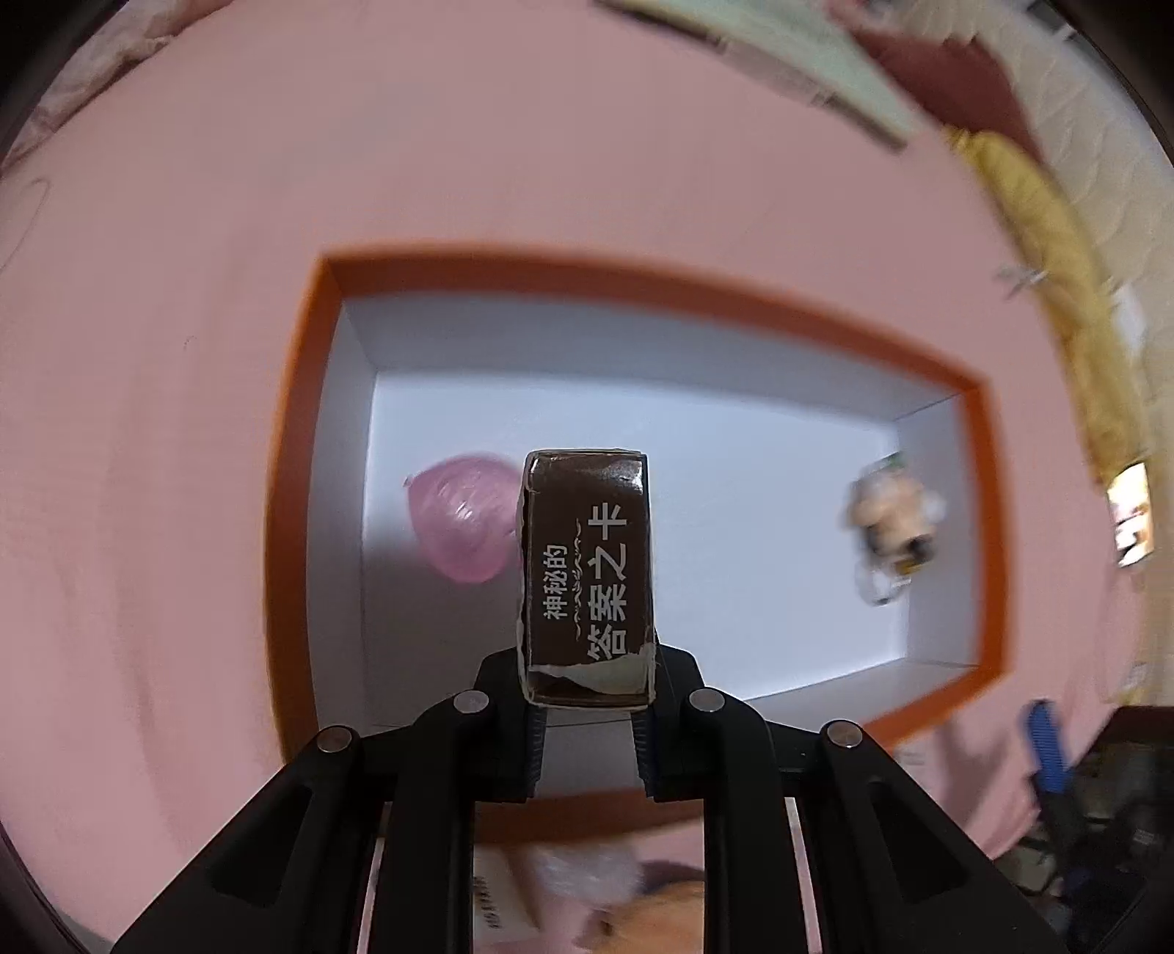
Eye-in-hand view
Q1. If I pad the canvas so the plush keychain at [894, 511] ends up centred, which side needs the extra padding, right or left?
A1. Right

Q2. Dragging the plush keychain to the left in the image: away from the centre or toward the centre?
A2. Toward the centre

